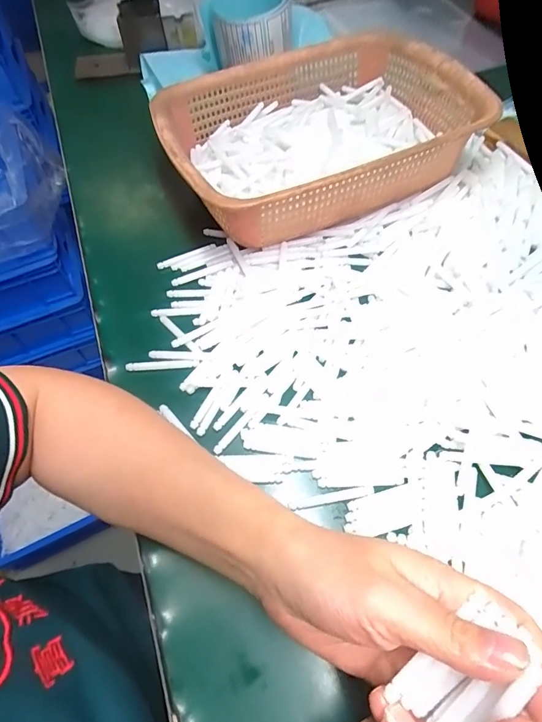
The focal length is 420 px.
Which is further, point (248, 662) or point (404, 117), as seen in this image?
point (404, 117)

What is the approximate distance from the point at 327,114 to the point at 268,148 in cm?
8.4

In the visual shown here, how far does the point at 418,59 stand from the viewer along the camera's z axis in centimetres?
42.5

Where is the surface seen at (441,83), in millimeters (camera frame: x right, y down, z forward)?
(171, -278, 419)

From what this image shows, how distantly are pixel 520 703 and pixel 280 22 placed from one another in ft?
1.81

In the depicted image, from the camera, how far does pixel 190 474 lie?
0.785 feet

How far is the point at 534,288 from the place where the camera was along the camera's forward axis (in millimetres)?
356

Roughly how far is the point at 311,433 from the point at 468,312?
0.17 metres

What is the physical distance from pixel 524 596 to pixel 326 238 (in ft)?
1.03

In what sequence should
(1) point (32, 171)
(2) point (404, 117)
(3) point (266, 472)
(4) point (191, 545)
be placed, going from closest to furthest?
(4) point (191, 545) < (3) point (266, 472) < (2) point (404, 117) < (1) point (32, 171)

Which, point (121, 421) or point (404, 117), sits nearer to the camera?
point (121, 421)

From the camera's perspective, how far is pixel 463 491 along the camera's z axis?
283 mm

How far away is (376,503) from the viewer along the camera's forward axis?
28.3 centimetres

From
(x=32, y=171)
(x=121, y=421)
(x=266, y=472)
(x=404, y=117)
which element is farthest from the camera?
(x=32, y=171)

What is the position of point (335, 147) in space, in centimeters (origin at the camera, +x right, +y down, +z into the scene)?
(6.0, -20.0, 39.2)

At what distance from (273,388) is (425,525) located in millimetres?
143

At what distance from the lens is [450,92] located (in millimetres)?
410

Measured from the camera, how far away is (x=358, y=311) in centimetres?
35.8

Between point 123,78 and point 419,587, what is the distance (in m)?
0.66

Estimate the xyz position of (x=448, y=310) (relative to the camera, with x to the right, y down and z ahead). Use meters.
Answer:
(0.149, -0.042, 0.350)

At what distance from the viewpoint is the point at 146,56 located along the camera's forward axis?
510mm

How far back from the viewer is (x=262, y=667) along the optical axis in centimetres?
24.6

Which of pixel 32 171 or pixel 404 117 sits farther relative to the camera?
pixel 32 171
